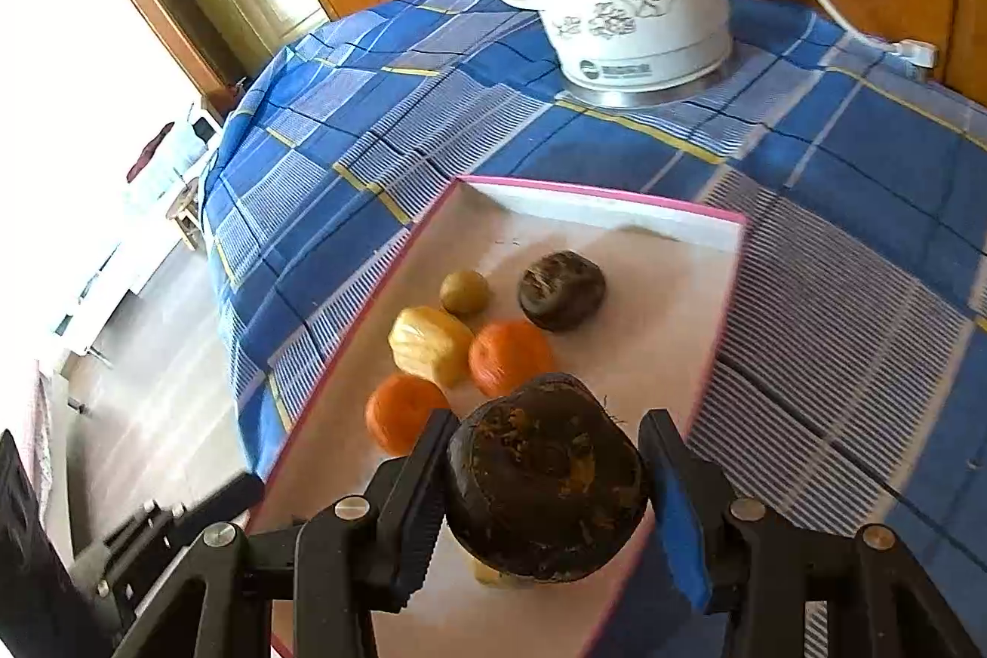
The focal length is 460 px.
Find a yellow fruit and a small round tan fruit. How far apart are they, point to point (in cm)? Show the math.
Yellow fruit: pixel (430, 342), depth ≈ 22.7 cm
Small round tan fruit: pixel (464, 290), depth ≈ 24.7 cm
Offset across the image ≈ 2.9 cm
Depth offset = 24.7 - 22.7 = 2.0 cm
Distance = √(offset across the image² + depth offset²) = √(2.9² + 2.0²) = 3.5 cm
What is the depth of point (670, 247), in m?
0.243
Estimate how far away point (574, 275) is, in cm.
22.5
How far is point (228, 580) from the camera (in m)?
0.051
